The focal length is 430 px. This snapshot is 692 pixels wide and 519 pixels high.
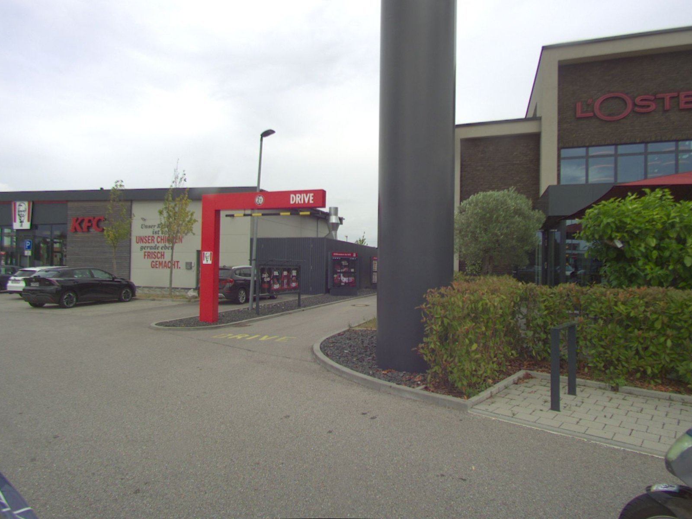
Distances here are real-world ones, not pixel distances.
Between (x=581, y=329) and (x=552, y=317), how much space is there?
14.1 inches

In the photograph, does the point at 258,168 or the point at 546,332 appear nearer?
the point at 546,332

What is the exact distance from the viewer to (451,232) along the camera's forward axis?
653cm

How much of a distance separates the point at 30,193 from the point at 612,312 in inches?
1376

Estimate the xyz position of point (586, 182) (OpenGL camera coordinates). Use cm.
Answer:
(681, 212, -1249)

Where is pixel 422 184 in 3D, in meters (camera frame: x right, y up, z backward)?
(1.12, 1.07, -6.37)

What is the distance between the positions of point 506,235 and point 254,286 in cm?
732

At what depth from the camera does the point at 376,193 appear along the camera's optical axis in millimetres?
6795

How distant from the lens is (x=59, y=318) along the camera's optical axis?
42.3 ft

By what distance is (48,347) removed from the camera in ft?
25.6

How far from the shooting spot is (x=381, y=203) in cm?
676

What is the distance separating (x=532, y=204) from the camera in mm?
10146

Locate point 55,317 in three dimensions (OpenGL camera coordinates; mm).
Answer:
(-8971, -1742, -12976)

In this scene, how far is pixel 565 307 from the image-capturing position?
5.60 metres

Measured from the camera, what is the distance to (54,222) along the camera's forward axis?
28.6 metres

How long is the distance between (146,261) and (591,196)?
23.8 metres

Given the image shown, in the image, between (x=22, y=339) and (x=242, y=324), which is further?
(x=242, y=324)

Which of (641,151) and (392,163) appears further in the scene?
(641,151)

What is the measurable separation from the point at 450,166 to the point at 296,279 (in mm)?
10169

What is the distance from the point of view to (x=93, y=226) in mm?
27311

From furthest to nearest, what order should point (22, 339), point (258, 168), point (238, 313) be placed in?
1. point (258, 168)
2. point (238, 313)
3. point (22, 339)

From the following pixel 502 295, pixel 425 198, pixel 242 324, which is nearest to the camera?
pixel 502 295

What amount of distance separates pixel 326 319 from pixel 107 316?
273 inches
